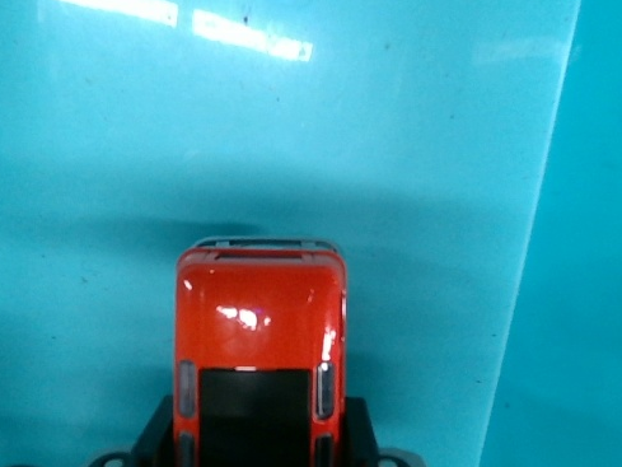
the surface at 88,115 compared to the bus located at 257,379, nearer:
bus located at 257,379
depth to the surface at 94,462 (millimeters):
114
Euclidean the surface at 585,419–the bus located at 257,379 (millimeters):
115
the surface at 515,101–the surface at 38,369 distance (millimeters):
211
